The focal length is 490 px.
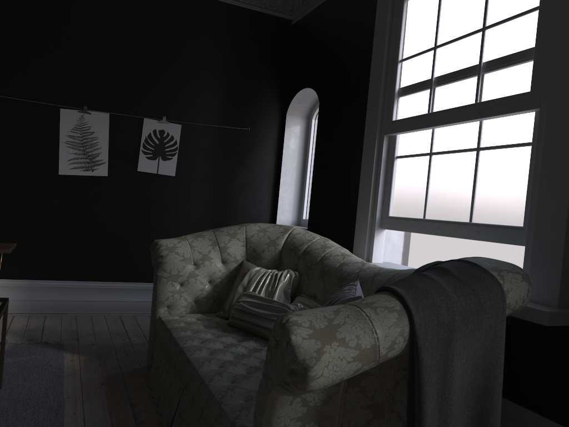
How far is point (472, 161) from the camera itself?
3.05 meters

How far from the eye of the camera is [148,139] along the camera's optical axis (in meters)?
5.28

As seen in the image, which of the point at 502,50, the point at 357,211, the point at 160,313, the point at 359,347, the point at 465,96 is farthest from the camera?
the point at 357,211

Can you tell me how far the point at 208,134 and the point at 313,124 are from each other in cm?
126

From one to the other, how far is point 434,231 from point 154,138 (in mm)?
3282

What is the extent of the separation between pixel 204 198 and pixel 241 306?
8.58ft

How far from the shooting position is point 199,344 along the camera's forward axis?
110 inches

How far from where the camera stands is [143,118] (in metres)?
5.26

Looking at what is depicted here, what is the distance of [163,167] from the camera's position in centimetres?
536

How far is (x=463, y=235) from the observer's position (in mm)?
3032

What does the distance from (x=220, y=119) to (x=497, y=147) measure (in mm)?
3450

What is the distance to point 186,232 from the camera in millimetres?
5524

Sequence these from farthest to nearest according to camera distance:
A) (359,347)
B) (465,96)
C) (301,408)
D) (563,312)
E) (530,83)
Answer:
1. (465,96)
2. (530,83)
3. (563,312)
4. (301,408)
5. (359,347)

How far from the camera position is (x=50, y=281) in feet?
16.4

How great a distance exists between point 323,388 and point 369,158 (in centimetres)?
273

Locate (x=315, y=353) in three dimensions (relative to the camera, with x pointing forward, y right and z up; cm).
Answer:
(136, 9, -36)

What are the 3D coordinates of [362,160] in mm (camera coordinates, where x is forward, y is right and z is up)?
(3997, 629, 510)

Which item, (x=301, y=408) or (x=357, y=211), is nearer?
(x=301, y=408)

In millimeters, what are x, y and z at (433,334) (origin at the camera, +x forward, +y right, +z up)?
(1473, 446, -332)

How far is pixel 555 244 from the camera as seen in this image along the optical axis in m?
2.37

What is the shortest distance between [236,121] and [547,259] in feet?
13.1

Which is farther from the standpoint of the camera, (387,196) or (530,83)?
(387,196)

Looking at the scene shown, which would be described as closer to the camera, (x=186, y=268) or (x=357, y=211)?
(x=186, y=268)
